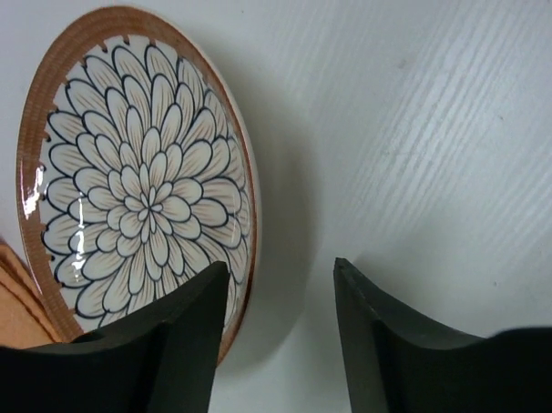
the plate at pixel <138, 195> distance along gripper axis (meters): 0.07
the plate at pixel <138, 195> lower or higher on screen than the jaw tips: higher
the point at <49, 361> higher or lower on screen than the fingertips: lower
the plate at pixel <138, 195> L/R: left
